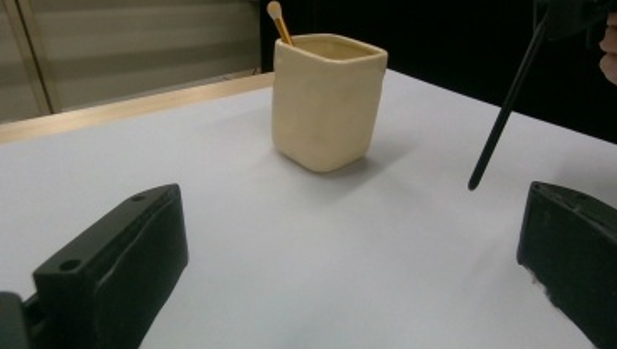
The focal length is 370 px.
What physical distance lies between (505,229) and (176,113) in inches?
14.45

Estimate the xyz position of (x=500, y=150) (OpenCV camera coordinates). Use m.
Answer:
(0.232, -0.029, 0.433)

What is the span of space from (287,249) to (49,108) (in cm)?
140.9

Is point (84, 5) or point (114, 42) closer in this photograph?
point (84, 5)

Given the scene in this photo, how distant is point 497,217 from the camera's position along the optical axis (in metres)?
0.317

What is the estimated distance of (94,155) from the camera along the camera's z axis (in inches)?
13.36

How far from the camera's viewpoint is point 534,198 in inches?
3.21

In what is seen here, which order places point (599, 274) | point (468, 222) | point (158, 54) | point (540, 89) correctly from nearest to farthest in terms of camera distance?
point (599, 274)
point (468, 222)
point (540, 89)
point (158, 54)

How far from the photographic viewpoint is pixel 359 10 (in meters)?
1.121

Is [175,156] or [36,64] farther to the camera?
[36,64]

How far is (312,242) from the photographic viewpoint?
270 millimetres

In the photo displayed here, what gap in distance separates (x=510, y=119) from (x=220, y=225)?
45.1 centimetres

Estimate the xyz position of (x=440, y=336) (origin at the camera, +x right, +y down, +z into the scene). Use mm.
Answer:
(78, 95, 212)

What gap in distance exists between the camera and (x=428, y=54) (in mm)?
964

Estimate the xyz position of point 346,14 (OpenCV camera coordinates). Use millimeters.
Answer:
(123, -518, 1172)

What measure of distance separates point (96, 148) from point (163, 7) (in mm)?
1303

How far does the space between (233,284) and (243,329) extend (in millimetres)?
33

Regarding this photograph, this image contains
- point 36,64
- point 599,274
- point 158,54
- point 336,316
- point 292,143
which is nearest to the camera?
point 599,274

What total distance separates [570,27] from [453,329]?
18.4 centimetres

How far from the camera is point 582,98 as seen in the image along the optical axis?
0.711m

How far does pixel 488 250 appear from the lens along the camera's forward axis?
27.9cm

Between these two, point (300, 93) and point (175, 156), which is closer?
point (300, 93)

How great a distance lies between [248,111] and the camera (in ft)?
1.493
